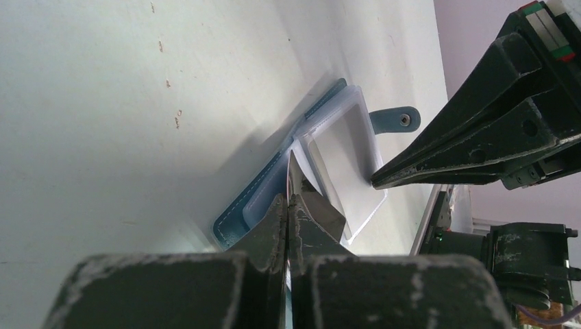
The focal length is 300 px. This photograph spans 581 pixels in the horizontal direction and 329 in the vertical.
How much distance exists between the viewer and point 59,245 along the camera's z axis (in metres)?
0.095

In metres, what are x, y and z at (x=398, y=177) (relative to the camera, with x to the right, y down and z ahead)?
(0.071, 0.008, 0.197)

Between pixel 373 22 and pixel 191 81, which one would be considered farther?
pixel 373 22

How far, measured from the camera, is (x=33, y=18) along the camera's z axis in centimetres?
8.9

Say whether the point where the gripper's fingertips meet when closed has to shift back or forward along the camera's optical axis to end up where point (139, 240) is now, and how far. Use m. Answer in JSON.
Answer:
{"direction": "back", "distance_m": 0.035}

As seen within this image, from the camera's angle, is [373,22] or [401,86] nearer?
[373,22]

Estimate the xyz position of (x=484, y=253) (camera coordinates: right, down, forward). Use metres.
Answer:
(0.239, 0.109, 0.362)

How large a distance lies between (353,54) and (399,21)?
0.128 m

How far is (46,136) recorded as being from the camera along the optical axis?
0.301ft

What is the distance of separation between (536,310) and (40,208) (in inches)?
19.06

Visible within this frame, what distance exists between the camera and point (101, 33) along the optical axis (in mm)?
103

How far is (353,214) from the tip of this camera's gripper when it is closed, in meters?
0.082

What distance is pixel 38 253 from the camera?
90 mm

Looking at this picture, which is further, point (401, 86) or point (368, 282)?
point (401, 86)

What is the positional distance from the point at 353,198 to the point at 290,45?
0.370ft

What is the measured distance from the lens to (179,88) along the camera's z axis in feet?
0.416

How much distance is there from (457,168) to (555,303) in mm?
314

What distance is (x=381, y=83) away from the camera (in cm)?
29.4

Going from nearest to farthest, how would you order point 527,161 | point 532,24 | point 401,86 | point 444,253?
point 532,24
point 527,161
point 401,86
point 444,253

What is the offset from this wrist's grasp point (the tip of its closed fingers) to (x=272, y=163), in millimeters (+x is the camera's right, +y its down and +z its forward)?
(-9, -19, 15)

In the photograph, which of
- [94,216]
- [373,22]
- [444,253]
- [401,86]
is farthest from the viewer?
[444,253]

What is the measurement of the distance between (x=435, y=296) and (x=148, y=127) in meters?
0.116

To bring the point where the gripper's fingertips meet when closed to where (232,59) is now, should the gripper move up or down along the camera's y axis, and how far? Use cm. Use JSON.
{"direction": "up", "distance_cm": 7.1}

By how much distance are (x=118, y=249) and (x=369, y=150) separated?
0.172 m

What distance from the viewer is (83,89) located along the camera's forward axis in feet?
0.326

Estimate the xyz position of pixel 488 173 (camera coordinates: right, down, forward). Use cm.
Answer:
(12.0, 0.5, 17.8)

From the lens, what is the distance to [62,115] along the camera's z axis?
0.312 ft
